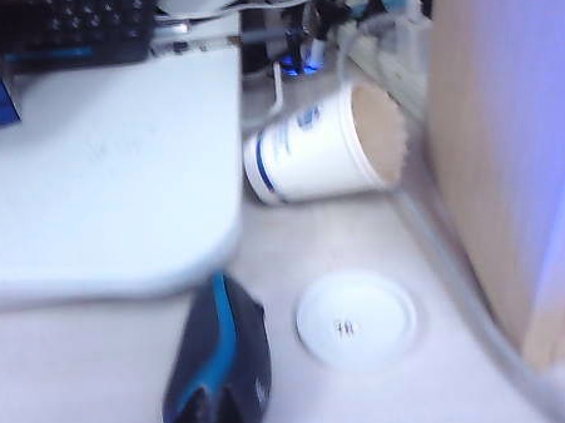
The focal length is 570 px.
Suppose the dark blue mouse is pushed on its right side, camera view. Does it slide toward the wooden partition? no
If you number the objects in this photo along a horizontal line so that the dark blue mouse gets a larger number than the wooden partition, do you start counting from the right or left? right
Sweeping a ruler's edge top-to-bottom across the picture, which object does it meet first, the wooden partition or the dark blue mouse? the wooden partition
If this image loads line by line from the top down, which of the dark blue mouse or the wooden partition appears on screen first? the wooden partition
